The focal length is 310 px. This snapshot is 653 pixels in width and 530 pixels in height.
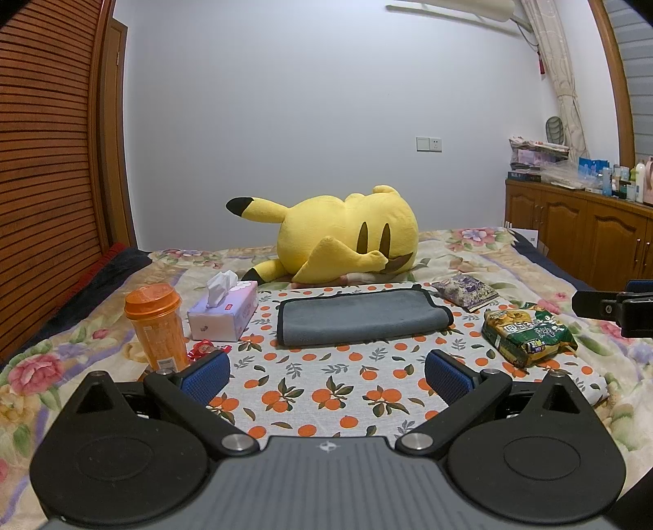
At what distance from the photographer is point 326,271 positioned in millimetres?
735

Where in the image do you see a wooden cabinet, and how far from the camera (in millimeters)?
(579, 228), 1138 millimeters

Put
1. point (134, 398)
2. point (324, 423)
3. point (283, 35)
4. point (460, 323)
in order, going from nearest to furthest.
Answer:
point (134, 398)
point (324, 423)
point (460, 323)
point (283, 35)

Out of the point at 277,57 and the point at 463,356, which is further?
the point at 277,57

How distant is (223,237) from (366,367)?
5.416ft

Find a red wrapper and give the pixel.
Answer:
(204, 349)

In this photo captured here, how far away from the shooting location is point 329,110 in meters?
1.610

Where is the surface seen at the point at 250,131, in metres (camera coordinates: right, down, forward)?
(-0.473, -0.912, 1.622)

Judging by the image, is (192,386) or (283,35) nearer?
(192,386)

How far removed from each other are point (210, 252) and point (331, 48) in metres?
1.452

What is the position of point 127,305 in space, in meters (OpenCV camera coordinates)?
(-0.263, 0.030, 0.332)

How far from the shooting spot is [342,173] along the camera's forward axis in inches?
69.01

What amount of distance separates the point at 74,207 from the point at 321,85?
149.9cm

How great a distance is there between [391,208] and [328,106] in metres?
1.201

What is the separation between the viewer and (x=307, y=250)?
0.756 metres

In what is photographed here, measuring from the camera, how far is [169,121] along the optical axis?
154.4 centimetres

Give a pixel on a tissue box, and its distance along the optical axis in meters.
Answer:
[225,309], 0.494 meters

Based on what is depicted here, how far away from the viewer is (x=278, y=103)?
157.3cm

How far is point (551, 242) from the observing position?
140.3cm

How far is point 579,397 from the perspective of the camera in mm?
65

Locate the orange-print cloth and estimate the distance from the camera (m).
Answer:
[327,391], 0.379 m

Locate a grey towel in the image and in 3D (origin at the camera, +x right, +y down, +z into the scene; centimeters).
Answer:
(359, 316), at (5.4, 6.1, 54.5)

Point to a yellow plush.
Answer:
[343,236]
